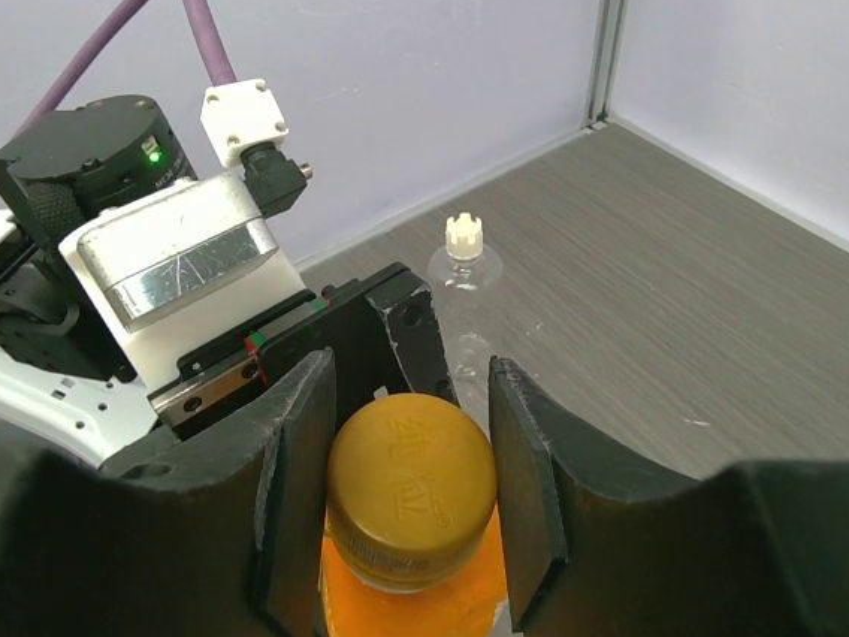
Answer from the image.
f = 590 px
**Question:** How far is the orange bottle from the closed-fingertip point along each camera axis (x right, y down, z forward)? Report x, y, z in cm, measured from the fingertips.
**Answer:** (0.1, 3.7, -3.4)

